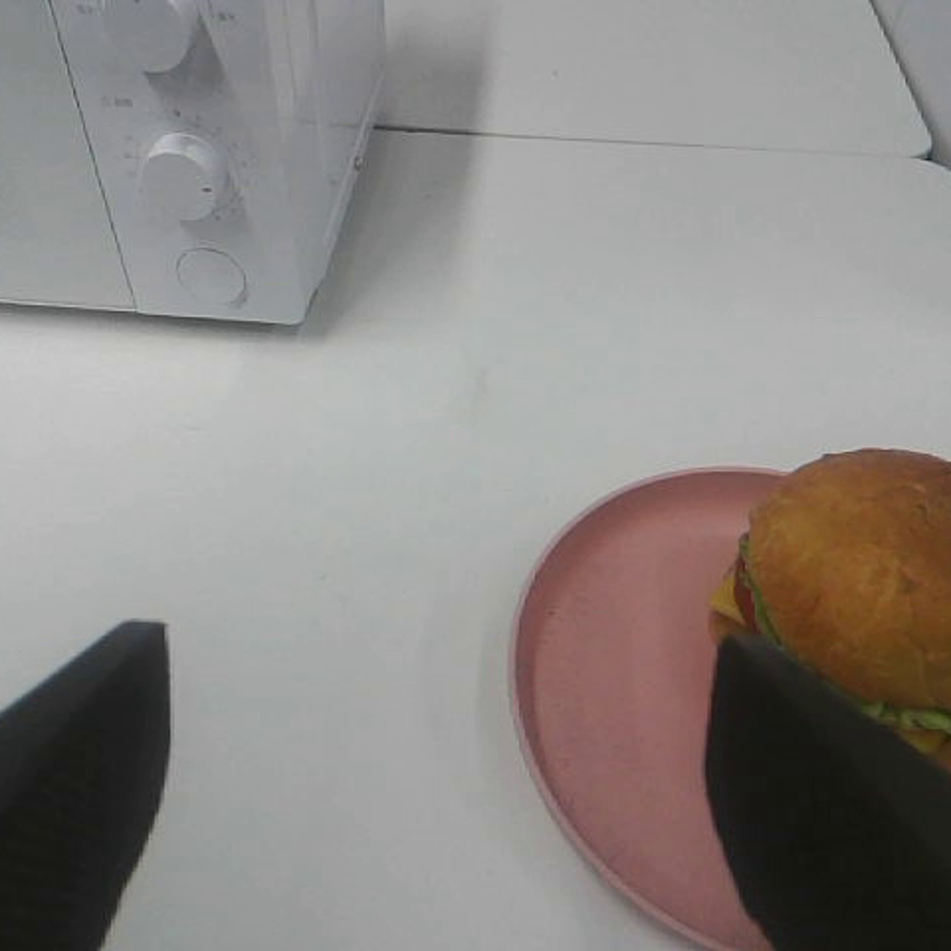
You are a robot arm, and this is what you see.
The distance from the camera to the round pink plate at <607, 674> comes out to 375 millimeters.
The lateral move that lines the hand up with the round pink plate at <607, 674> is 64 millimeters right.
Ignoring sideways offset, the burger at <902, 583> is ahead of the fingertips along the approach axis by 154 millimeters.
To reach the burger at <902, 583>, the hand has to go right.
